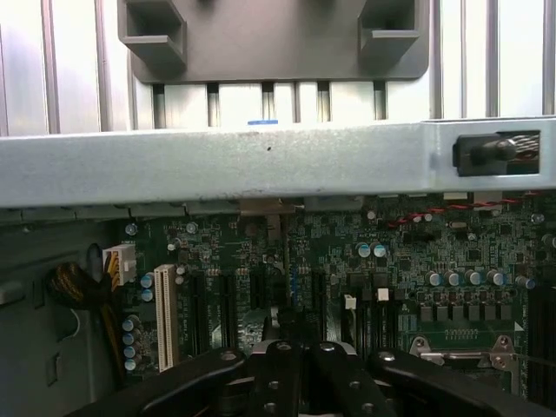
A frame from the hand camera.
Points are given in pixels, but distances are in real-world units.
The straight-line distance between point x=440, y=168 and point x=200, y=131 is 2.2in.
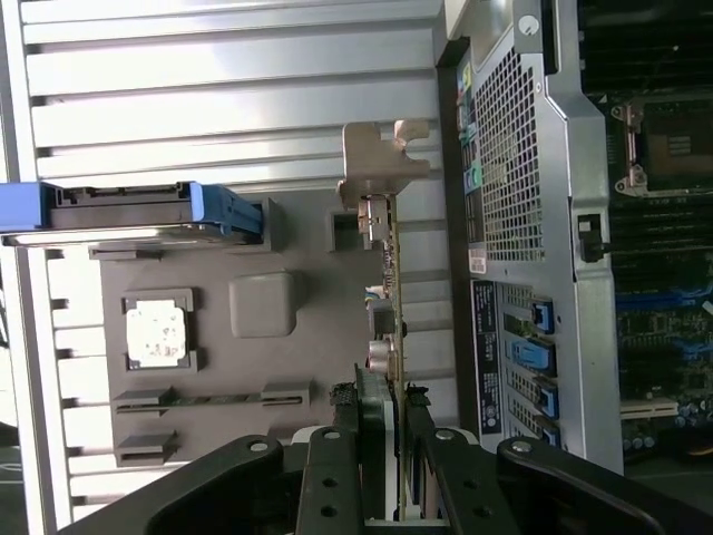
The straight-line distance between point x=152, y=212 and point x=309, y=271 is 6.5in.
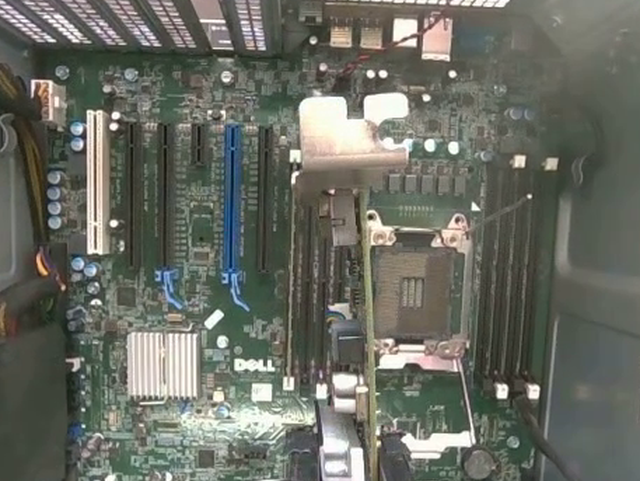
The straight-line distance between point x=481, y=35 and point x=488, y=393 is 8.8in.
